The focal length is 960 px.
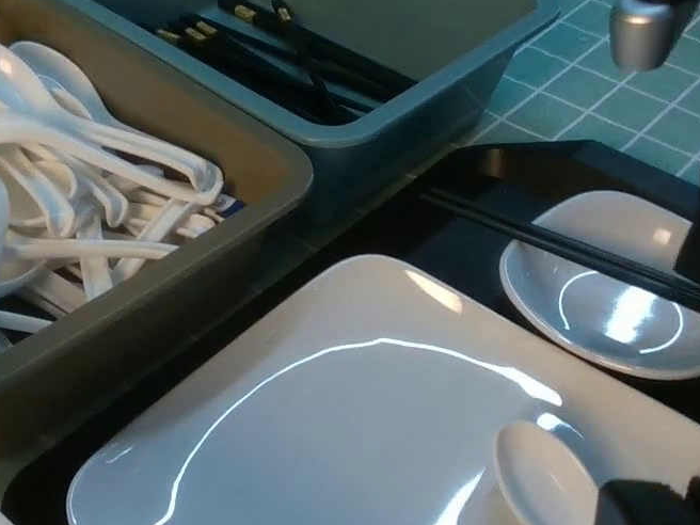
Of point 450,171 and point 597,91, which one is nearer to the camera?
point 450,171

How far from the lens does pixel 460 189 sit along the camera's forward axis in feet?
2.044

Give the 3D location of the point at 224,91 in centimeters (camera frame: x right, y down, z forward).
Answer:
(-6.9, -9.5, 53.5)

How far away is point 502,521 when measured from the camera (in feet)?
1.426

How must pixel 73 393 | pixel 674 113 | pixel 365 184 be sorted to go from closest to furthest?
pixel 73 393 < pixel 365 184 < pixel 674 113

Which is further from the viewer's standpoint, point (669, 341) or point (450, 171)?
point (450, 171)

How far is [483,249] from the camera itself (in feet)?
1.909

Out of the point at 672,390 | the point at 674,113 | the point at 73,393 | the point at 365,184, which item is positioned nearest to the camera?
the point at 73,393

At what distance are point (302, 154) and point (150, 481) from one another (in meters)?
0.182

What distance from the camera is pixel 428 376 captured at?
494mm

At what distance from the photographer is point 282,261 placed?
0.564 m

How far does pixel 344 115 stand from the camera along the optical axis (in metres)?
0.664

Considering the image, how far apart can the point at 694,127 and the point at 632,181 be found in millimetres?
135

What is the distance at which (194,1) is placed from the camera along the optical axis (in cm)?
77.1

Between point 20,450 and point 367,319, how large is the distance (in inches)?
7.41

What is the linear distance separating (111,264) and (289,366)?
4.11 inches

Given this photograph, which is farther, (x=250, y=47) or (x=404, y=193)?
(x=250, y=47)

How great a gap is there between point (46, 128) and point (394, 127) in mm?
184

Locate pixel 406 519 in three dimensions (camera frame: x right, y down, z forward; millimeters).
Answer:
(25, 116, 432)

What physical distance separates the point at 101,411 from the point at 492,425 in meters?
0.192

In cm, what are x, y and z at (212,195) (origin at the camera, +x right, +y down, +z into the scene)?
(-7.2, -3.5, 50.4)

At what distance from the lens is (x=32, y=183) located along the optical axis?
48.1cm

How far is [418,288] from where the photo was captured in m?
0.523
